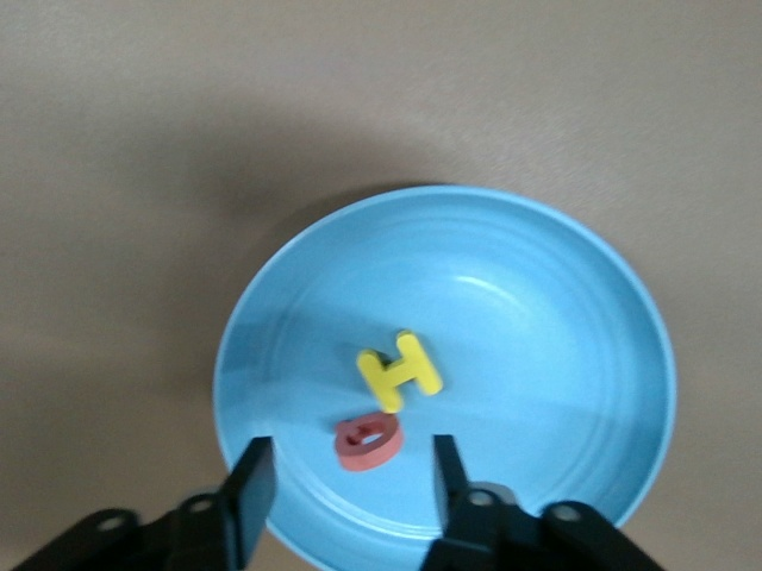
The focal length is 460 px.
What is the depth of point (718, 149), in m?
0.190
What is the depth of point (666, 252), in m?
0.201
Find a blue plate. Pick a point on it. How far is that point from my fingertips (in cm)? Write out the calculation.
Where the fingertips would meet: pixel (353, 455), depth ≈ 16.4 cm
Blue plate: pixel (541, 330), depth ≈ 20.5 cm
Forward = object depth - fingertip depth = 20.5 - 16.4 = 4.1 cm
Right of the fingertips ≈ 8.1 cm
Down from the fingertips ≈ -4.1 cm
Distance = sqrt(forward^2 + right^2 + down^2) = sqrt(4.1^2 + 8.1^2 + (-4.1)^2) = 10.0 cm
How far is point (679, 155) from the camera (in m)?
0.191
